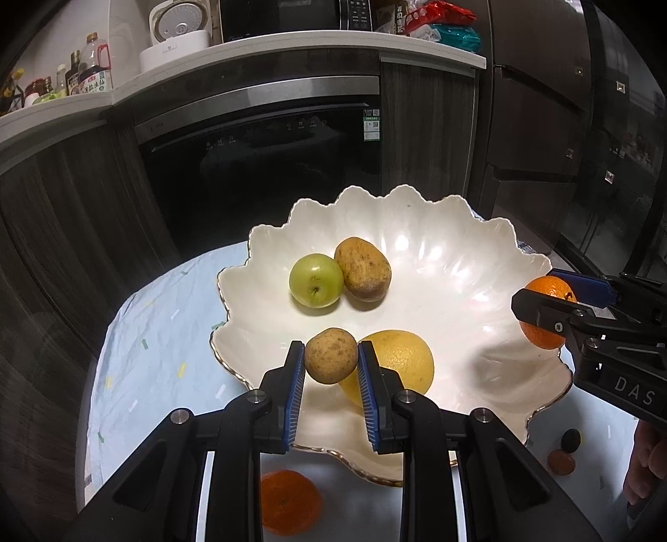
### Depth estimate for the spot at (317, 237), please. Tell me briefly.
I'd say 10.7 in.

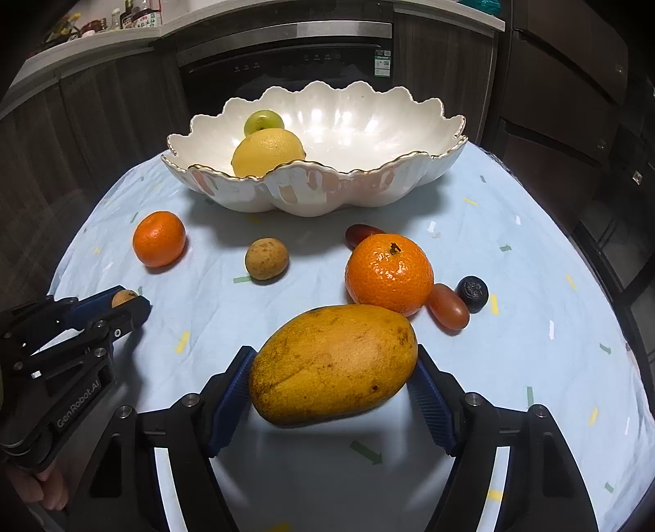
### Depth estimate for the spot at (258, 479), please. Tell me briefly.
I'd say 3.3 in.

